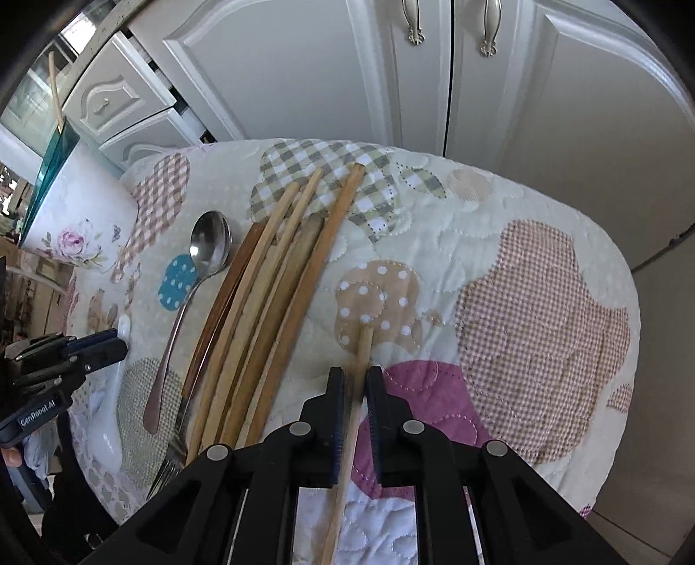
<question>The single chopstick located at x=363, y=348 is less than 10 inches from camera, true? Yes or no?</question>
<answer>yes</answer>
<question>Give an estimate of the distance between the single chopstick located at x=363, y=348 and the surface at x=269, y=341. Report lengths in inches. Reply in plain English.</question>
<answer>The segment joining the single chopstick located at x=363, y=348 and the surface at x=269, y=341 has a length of 1.9 inches.</answer>
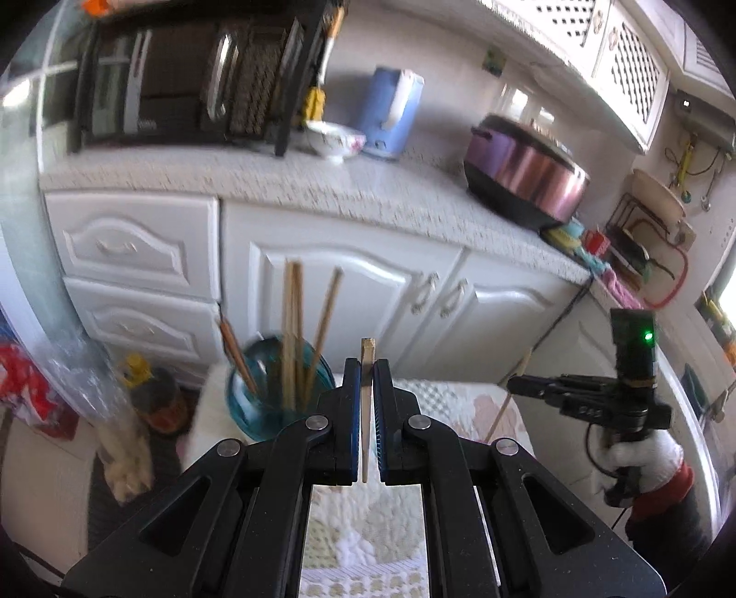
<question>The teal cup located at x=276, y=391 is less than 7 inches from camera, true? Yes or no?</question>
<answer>no</answer>
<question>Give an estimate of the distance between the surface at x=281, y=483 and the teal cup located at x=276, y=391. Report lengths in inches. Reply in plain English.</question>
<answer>The segment joining the surface at x=281, y=483 and the teal cup located at x=276, y=391 has a length of 11.2 inches.</answer>
